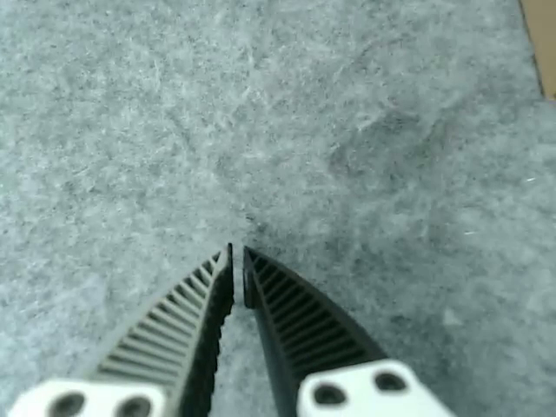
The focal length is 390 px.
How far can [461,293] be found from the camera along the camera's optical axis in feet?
0.450

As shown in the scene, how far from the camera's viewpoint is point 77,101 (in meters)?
0.161

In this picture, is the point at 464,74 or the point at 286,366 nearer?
the point at 286,366

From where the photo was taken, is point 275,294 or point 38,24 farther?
point 38,24

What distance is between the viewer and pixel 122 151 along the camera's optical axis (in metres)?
0.155

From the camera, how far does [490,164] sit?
0.480ft

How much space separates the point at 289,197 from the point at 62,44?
11.8 cm

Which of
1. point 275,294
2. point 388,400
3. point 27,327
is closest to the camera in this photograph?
point 388,400

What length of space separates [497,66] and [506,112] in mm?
20

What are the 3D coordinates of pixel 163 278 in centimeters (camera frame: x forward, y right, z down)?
(14.4, -4.2, 2.4)

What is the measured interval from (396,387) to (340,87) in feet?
0.382

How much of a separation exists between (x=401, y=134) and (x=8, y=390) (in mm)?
173

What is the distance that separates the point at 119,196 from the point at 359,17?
12.1 centimetres

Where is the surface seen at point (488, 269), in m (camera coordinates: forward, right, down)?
(0.138, 0.074, 0.020)

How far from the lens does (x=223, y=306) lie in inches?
4.51

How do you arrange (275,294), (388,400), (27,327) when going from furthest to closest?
(27,327)
(275,294)
(388,400)

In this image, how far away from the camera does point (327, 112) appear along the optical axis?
15.4 cm

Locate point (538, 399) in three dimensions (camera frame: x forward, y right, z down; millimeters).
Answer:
(129, 86, 62)

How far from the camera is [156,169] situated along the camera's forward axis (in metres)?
0.153

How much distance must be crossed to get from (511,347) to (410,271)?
0.134ft

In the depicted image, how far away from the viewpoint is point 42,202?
0.153 metres

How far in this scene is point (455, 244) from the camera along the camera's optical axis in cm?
14.1

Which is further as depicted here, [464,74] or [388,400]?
[464,74]
